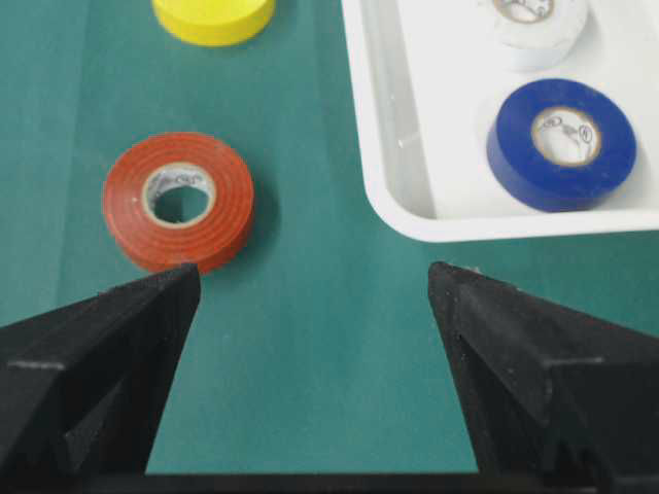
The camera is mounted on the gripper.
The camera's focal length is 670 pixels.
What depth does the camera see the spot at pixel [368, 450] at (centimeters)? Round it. roughly 30 centimeters
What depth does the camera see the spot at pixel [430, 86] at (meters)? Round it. roughly 0.38 meters
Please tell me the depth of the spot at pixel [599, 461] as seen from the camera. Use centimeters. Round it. roughly 8 centimeters
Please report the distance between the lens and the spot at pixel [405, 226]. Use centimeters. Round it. roughly 30 centimeters
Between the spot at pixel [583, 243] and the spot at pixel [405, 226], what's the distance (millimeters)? roughly 106 millimeters
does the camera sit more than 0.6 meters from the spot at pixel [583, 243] no
